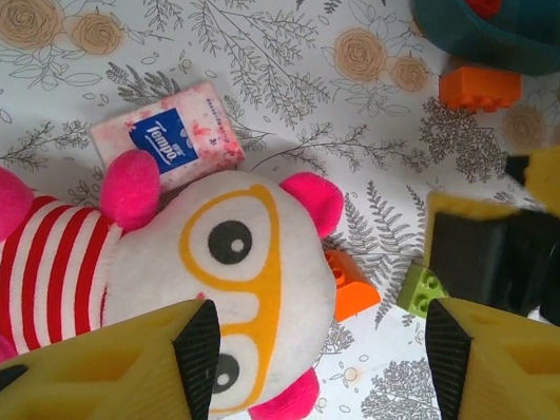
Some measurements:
**From the camera's view, if a tape measure were pulled out from the tissue pack to reach the gripper, which way would it extend, left or right?
[a] right [b] left**
a

**Does nudging the orange lego at pixel (480, 88) on its right side, as the camera sees it, move it farther or closer, relative to the tissue pack?
[a] closer [b] farther**
a

